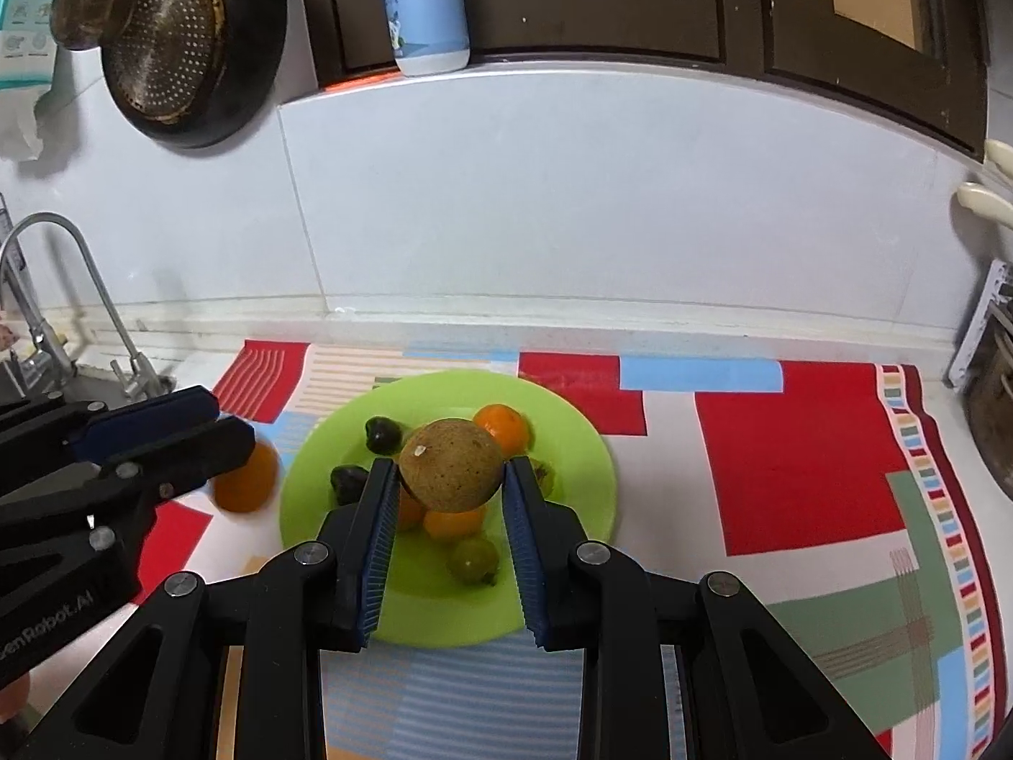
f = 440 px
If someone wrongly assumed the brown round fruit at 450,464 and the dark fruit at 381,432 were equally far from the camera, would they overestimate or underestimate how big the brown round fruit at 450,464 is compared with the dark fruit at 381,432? overestimate
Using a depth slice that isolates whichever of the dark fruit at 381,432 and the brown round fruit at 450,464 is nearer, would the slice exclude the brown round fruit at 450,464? no
